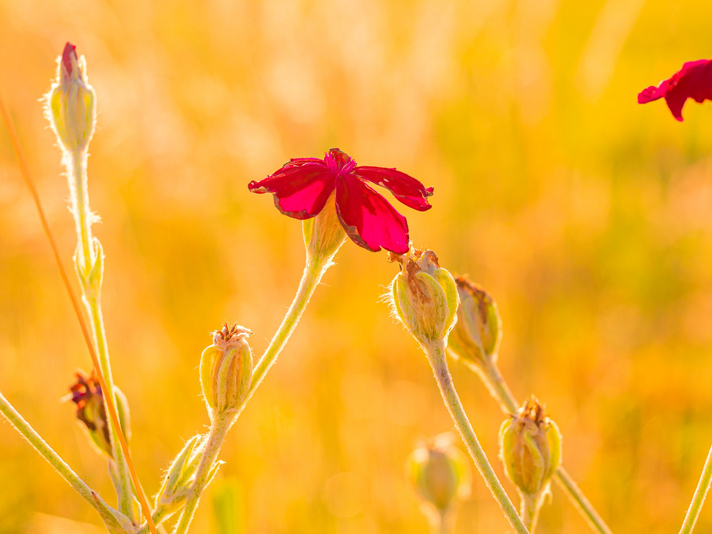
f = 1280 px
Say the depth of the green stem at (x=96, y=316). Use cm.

Depth: 19.6 cm.

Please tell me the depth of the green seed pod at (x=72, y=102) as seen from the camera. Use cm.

Roughly 21.0 cm.

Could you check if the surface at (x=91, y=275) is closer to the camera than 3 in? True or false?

false

